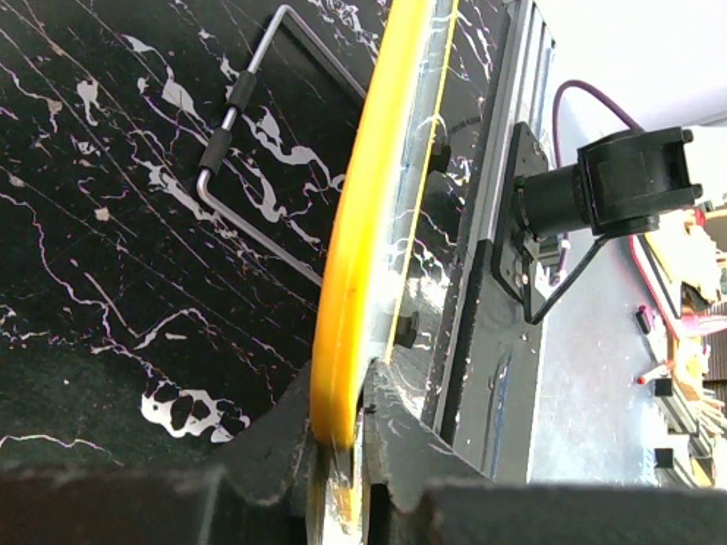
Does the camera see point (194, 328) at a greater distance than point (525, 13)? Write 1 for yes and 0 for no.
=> 0
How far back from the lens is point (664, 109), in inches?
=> 33.9in
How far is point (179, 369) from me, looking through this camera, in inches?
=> 10.5in
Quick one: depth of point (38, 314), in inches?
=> 8.8in
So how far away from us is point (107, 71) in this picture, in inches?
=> 10.5in
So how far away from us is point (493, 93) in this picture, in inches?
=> 23.7in
